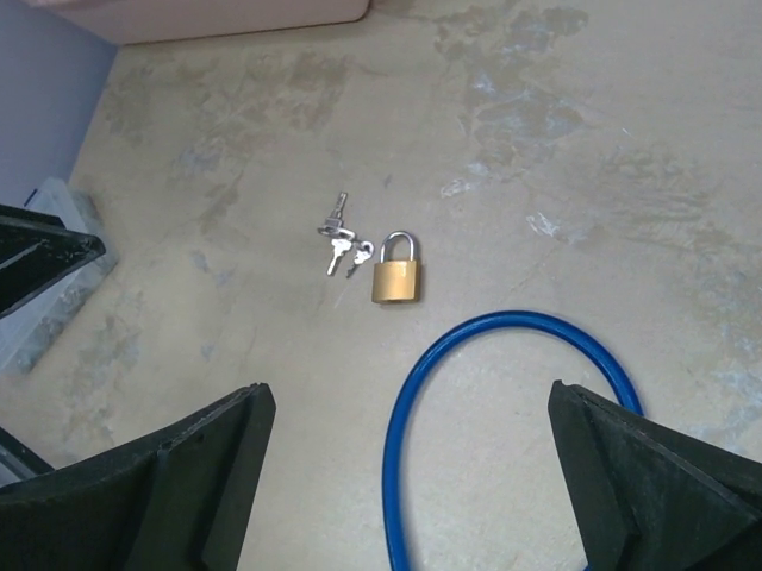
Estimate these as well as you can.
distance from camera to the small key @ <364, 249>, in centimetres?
About 42.8 centimetres.

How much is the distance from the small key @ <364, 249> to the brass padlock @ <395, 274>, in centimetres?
The distance is about 4.7 centimetres.

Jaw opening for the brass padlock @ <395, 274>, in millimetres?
Looks like 37 millimetres.

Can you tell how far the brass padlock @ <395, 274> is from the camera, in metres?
Maybe 0.397 metres.

